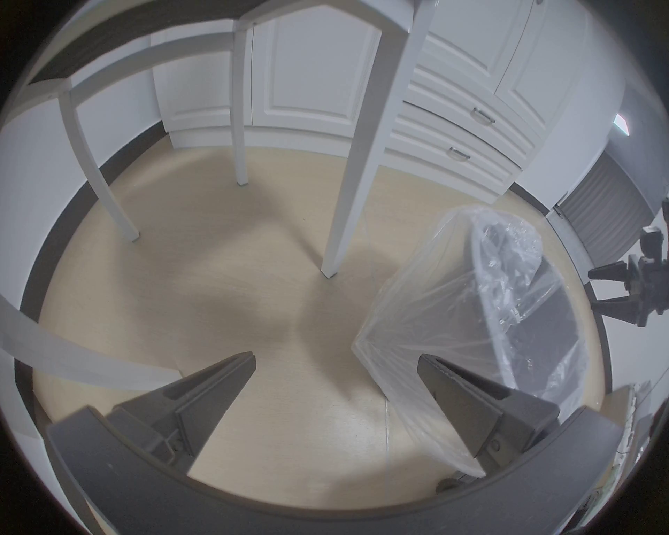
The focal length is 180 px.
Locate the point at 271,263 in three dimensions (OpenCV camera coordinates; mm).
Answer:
(-123, -10, 342)

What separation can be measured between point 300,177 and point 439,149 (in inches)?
21.72

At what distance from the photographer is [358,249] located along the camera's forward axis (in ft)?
1.321

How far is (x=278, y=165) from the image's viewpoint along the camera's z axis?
53.5 centimetres

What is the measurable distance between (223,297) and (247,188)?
322 millimetres

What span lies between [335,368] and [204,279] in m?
0.284

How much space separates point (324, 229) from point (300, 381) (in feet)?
1.031

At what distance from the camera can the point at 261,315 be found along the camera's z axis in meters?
0.287

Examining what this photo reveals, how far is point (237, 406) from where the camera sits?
0.206m

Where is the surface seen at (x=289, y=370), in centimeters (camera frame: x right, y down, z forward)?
(-7.0, 15.6, 25.1)

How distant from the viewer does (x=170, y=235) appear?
12.88 inches

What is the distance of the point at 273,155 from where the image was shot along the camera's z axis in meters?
0.566

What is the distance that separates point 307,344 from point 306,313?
0.173 feet

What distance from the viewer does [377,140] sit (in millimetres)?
139

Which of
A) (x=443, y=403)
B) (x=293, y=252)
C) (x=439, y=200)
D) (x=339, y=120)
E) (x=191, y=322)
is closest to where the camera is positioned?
(x=443, y=403)

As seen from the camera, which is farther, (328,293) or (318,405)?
(328,293)

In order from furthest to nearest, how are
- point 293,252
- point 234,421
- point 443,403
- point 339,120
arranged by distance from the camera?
1. point 339,120
2. point 293,252
3. point 234,421
4. point 443,403

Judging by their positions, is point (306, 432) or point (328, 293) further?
point (328, 293)

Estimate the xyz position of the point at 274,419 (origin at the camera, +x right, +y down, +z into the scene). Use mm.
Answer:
(-87, 220, 209)

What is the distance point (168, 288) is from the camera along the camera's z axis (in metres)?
0.269

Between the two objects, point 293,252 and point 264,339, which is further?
point 293,252

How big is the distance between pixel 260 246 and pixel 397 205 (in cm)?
42.0

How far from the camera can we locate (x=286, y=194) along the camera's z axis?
18.18 inches
